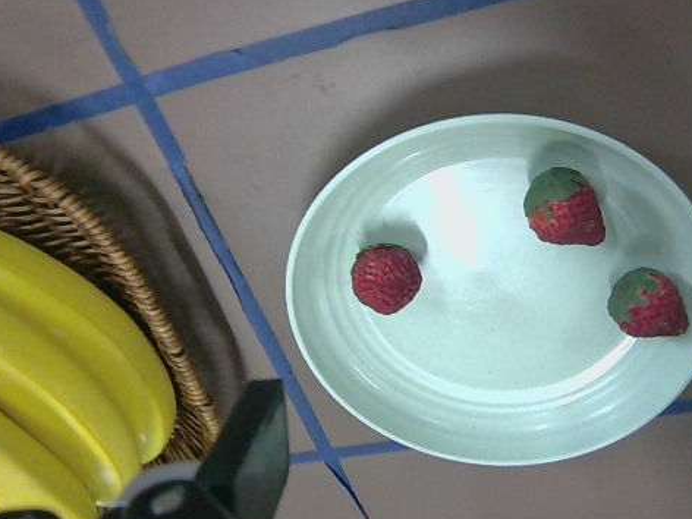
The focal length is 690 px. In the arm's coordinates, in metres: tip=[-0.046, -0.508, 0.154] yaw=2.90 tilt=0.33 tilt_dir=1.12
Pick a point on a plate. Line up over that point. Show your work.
Plate: at (506, 367)
Spot straight below the gripper: (500, 145)
Error right in the image ≈ 0.006 m
Error up in the image ≈ -0.128 m
Image right, in the arm's axes = (cos(yaw), sin(yaw)) = (cos(2.90), sin(2.90)) = (-0.971, 0.239)
Image up, in the arm's axes = (-sin(yaw), cos(yaw)) = (-0.239, -0.971)
Move = error right × image right + error up × image up = 0.006 × (-0.971, 0.239) + (-0.128) × (-0.239, -0.971) = (0.025, 0.126) m
Goal = tip + move = (-0.046, -0.508) + (0.025, 0.126) = (-0.021, -0.382) m
Length of the move = √(0.025² + 0.126²) = 0.128 m
Lined up to begin with (within 0.02 m)? 0.128 ≥ 0.02, so no
